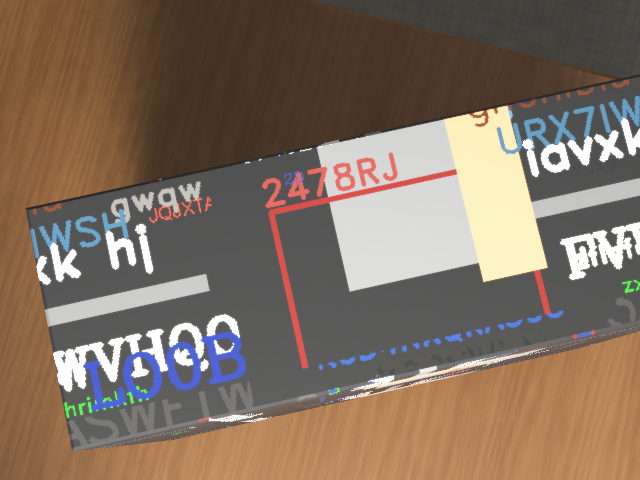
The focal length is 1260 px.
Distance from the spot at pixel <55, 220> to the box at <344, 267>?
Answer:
7.0 centimetres
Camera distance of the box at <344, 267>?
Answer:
29.9 centimetres
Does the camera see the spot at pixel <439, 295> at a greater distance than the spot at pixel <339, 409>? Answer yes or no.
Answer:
no
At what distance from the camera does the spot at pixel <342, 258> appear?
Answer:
30.0 centimetres
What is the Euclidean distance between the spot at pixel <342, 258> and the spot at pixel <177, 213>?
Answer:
4.1 centimetres
